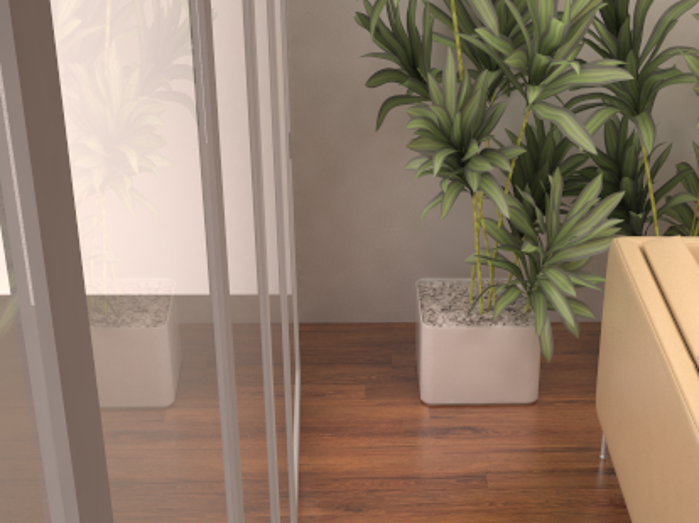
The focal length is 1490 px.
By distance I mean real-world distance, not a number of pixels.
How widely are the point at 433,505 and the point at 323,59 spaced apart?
1.74 m

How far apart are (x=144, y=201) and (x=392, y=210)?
15.2ft

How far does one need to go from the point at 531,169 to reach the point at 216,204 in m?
3.64

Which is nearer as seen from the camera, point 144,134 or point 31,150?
point 31,150

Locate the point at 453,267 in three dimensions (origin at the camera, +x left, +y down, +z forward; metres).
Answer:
(-0.40, 0.02, 5.88)

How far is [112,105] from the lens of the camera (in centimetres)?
104

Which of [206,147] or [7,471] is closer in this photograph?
[7,471]

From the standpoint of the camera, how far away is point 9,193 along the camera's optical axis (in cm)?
70

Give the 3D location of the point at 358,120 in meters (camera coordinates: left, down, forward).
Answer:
(-0.04, -0.50, 5.66)

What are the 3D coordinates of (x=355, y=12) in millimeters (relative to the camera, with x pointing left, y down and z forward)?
(-31, -777, 5002)

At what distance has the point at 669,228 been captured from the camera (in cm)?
541

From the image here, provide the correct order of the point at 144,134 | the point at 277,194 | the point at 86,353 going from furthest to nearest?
the point at 277,194 > the point at 144,134 > the point at 86,353

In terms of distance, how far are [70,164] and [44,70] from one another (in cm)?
7

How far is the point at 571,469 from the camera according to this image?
490 centimetres

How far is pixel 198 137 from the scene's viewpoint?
1.68 meters

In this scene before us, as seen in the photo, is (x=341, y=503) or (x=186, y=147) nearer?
(x=186, y=147)

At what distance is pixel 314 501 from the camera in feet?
15.5

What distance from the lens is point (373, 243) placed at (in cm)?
584

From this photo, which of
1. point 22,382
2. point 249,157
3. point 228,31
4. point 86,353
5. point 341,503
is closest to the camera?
point 22,382

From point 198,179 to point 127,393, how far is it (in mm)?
637

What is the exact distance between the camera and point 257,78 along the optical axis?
9.47 feet

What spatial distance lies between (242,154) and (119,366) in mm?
1467

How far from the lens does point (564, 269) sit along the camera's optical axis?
17.2ft
